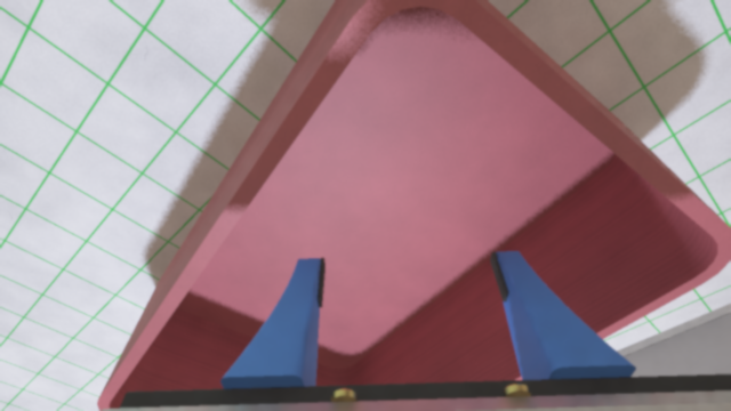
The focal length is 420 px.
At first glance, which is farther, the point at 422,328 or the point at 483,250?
the point at 422,328

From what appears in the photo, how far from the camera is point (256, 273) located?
0.824 feet

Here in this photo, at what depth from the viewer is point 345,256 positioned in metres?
0.242

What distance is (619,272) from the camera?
0.173 metres

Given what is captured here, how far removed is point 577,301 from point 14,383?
409 mm

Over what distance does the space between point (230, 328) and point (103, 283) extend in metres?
0.082

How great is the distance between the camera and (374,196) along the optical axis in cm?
21.6

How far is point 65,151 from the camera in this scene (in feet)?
0.669

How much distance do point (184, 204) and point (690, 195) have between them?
21.5cm

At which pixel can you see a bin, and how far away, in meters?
[422,209], 0.221 meters

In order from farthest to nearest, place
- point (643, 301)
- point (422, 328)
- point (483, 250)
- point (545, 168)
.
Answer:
1. point (422, 328)
2. point (483, 250)
3. point (545, 168)
4. point (643, 301)

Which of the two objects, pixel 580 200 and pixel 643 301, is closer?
pixel 643 301

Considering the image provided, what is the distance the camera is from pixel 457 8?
0.312 feet

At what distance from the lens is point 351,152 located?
0.656 feet

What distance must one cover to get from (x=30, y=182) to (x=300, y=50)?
15.8 cm

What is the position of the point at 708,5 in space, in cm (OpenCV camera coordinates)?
(13.2, -7.7, 16.3)

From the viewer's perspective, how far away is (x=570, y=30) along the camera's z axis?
6.64 inches

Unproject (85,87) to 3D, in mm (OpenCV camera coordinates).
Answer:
(-122, -51, 184)
